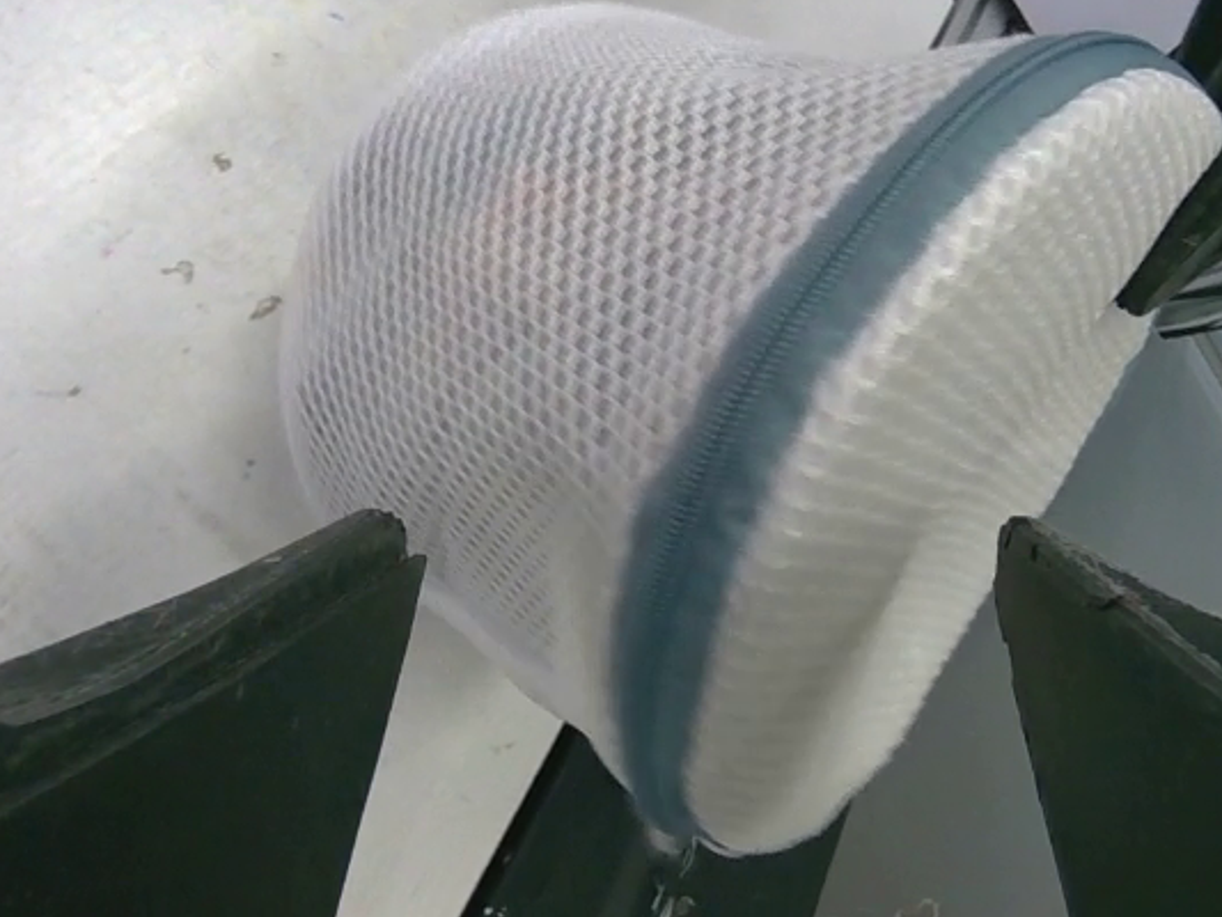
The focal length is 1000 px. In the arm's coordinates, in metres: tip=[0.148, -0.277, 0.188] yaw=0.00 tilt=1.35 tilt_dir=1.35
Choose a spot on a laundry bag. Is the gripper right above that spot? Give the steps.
Laundry bag: pixel (707, 349)
Spot straight below the gripper: (698, 533)
Gap right in the image ≈ -0.019 m
Gap up in the image ≈ 0.016 m
Image right, in the arm's axes = (cos(yaw), sin(yaw)) = (cos(0.00), sin(0.00)) = (1.000, 0.000)
Image up, in the arm's axes = (-sin(yaw), cos(yaw)) = (0.000, 1.000)
Move = gap right · image right + gap up · image up = -0.019 · (1.000, 0.000) + 0.016 · (0.000, 1.000) = (-0.019, 0.016) m
New position = tip + move = (0.148, -0.277) + (-0.019, 0.016) = (0.129, -0.261) m
Distance to move = √((-0.019)² + 0.016²) = 0.025 m
Lined up (within 0.02 m)? 0.025 ≥ 0.02, so no
